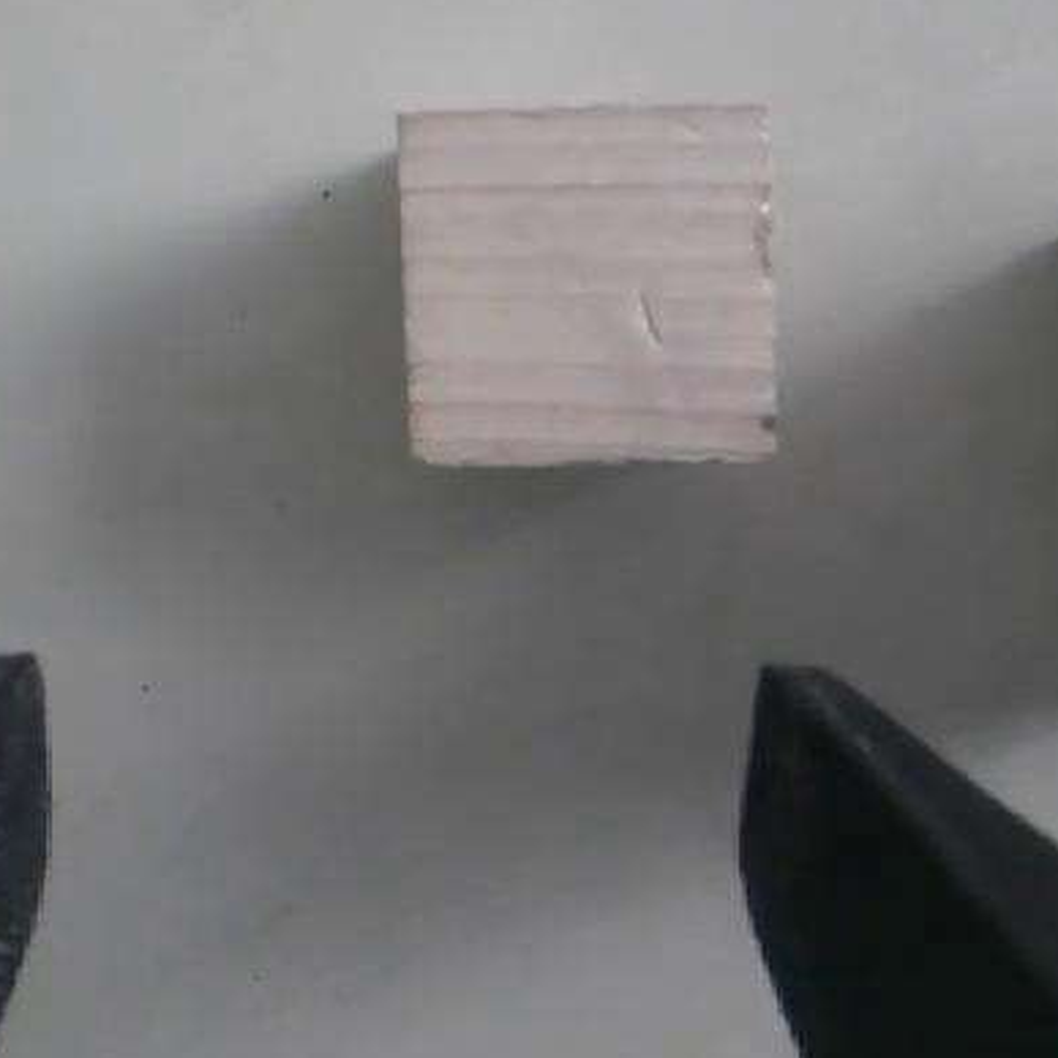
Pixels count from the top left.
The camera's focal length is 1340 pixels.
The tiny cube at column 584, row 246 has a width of 0.049 m.
